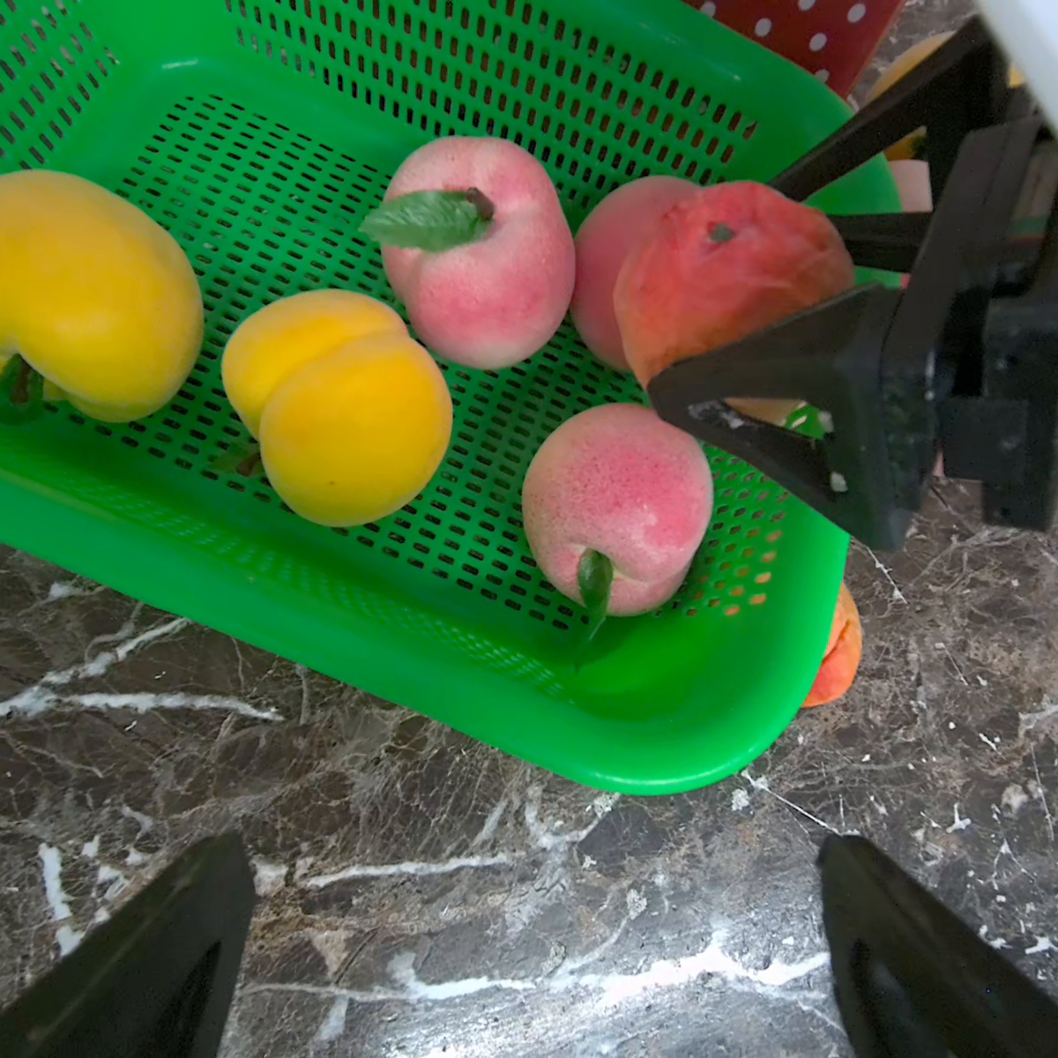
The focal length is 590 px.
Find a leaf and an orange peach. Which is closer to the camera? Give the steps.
Leaf: at (434, 222), depth ≈ 21.4 cm
Orange peach: at (622, 218), depth ≈ 23.7 cm
Comparison: 21.4 < 23.7
Answer: leaf
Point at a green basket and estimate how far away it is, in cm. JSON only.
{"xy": [246, 115], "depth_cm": 29.4}
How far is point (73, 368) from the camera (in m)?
0.20
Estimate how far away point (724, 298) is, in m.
0.18
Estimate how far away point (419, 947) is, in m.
0.23
